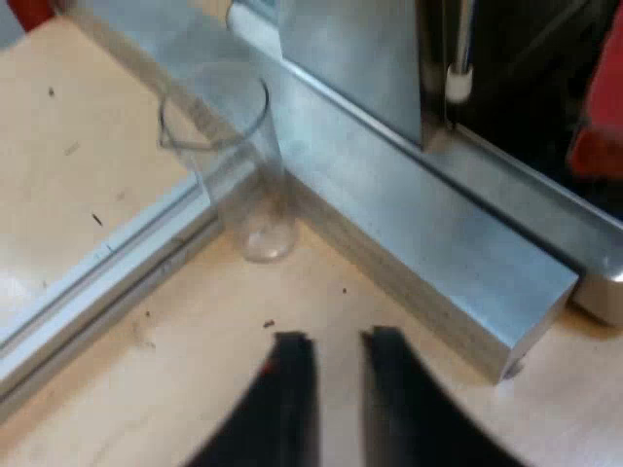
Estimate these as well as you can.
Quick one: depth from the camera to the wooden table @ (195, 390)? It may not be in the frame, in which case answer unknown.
about 33.3 cm
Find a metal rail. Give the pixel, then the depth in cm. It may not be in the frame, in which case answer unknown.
(107, 282), 34.1 cm
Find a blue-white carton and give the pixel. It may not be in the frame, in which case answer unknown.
unknown
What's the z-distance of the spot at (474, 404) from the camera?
about 30.9 cm
